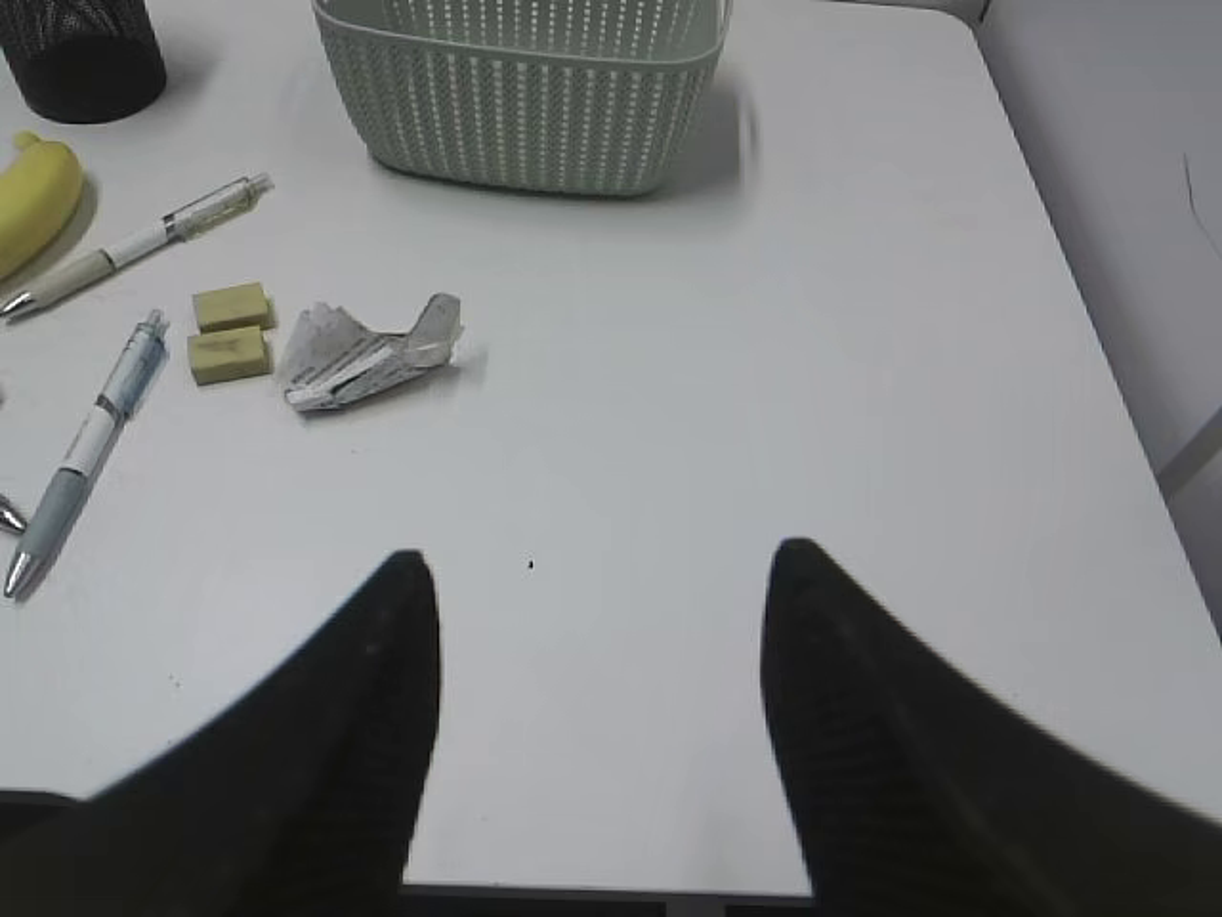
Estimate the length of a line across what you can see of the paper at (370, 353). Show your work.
Real size ≈ 7.7 cm
Edges: (282, 362), (455, 345)
Apparent size = √((455 - 282)² + (362 - 345)²) = 174 px
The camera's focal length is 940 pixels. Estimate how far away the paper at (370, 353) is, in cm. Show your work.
Depth = focal length · real size / apparent size = 940 · 7.7 / 174 = 41.6 cm
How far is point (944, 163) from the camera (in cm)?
55.1
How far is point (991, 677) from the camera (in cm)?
35.7
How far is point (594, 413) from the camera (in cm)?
42.0
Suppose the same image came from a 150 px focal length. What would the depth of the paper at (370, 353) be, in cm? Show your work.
Depth = focal length · real size / apparent size = 150 · 7.7 / 174 = 6.6 cm
